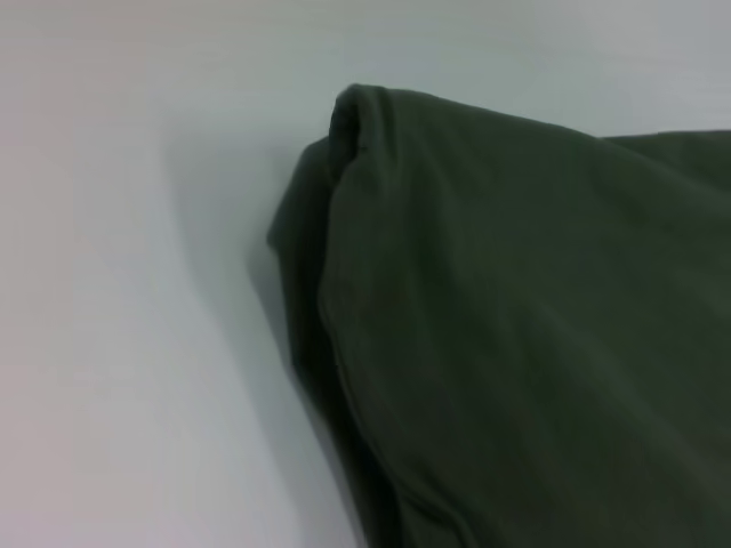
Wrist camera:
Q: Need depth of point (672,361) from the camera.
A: 11.5 inches.
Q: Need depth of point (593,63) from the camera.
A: 18.6 inches.
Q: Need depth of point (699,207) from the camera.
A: 14.0 inches.
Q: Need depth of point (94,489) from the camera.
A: 7.3 inches.
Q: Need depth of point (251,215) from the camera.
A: 10.7 inches.
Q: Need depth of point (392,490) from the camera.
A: 8.5 inches.
